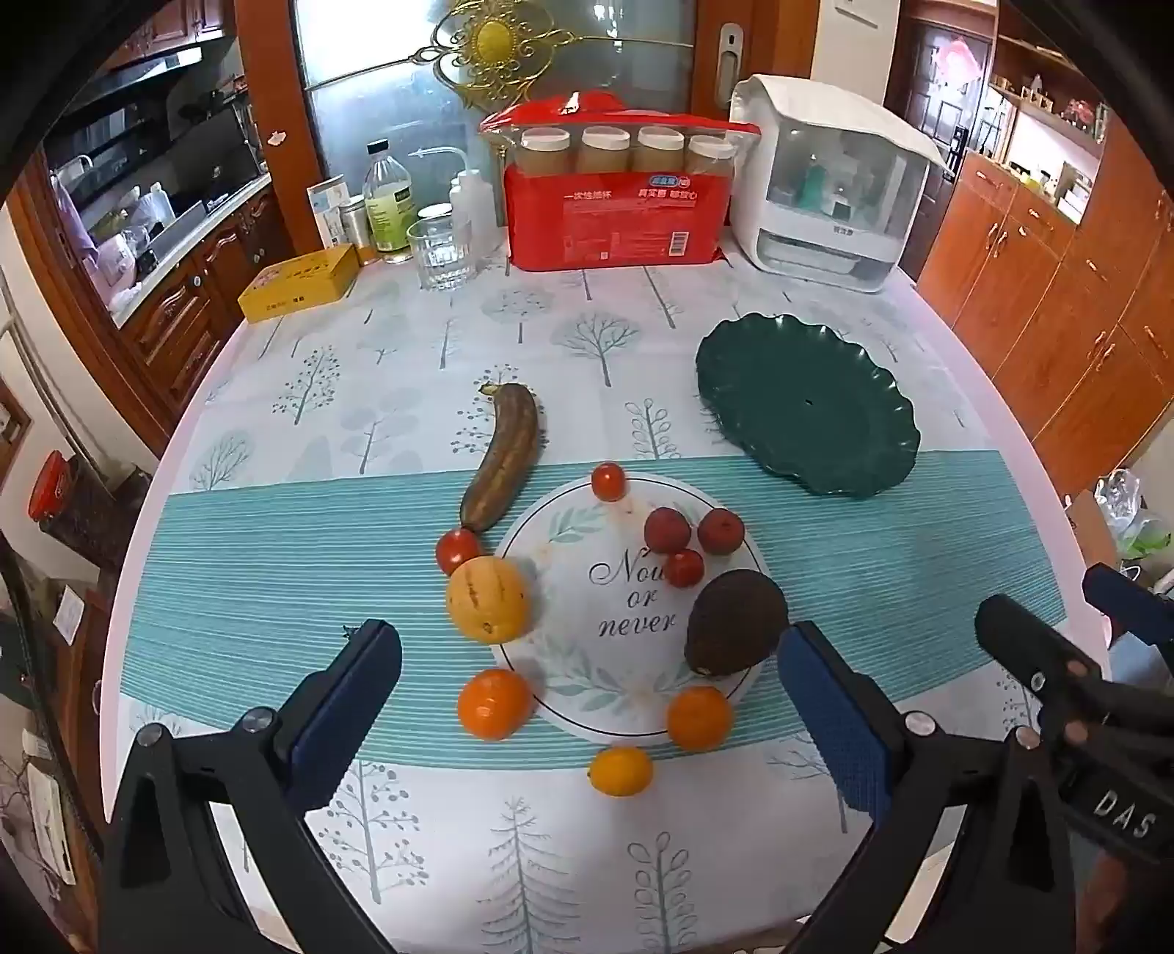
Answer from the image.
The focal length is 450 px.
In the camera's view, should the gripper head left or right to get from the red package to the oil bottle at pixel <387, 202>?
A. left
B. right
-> A.
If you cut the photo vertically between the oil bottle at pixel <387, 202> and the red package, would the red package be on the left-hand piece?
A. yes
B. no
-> B.
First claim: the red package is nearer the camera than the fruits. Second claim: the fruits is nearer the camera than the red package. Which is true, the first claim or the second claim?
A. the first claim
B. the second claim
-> B.
